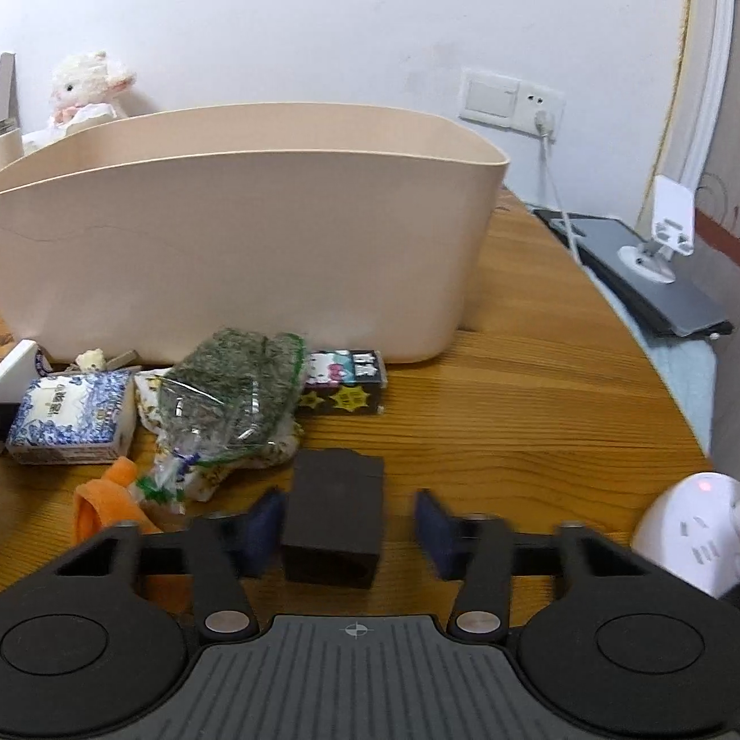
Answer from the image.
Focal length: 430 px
For a 5cm opening, is the black box at pixel (333,520) narrow enough? True or false? true
What's the camera's distance to the blue-patterned tissue pack? Measure in cm. Just the number. 16.1
Which is farther out, the phone stand or the black box at pixel (333,520)? phone stand
depth of the cartoon box at pixel (343,381)
Measure in cm. Just the number. 18.9
Where along the depth axis is the white power strip, counting from the camera? Measure in cm. Just the number. 12.8
